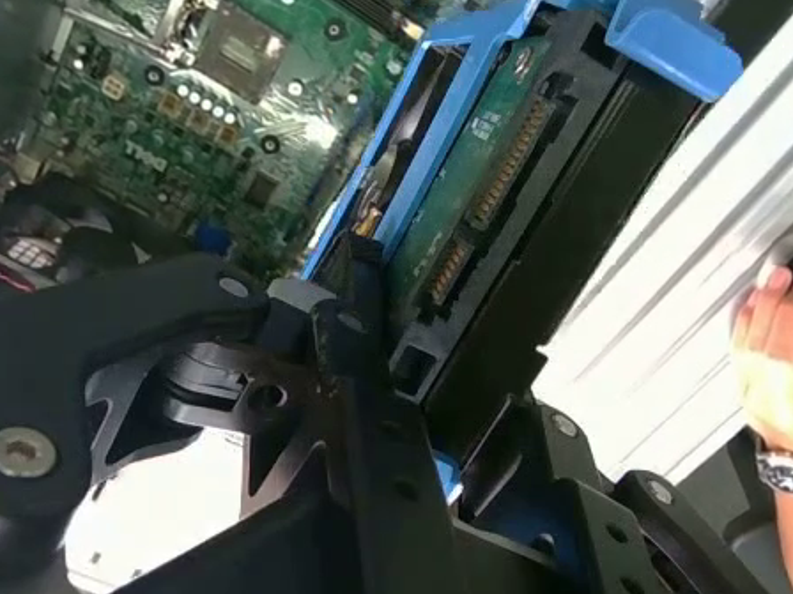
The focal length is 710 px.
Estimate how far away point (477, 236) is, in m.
0.118
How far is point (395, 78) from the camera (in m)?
0.393
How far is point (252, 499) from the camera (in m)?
0.104
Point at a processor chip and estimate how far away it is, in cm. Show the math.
Location: (243, 50)
Edge pixels: (208, 33), (275, 73)
Size in pixels = sqrt((275 - 208)^2 + (73 - 33)^2) = 78 px
Real size: about 4.1 cm
Distance from the camera = focal length * real size / size in pixels = 710 * 4.1 / 78 = 37.3 cm
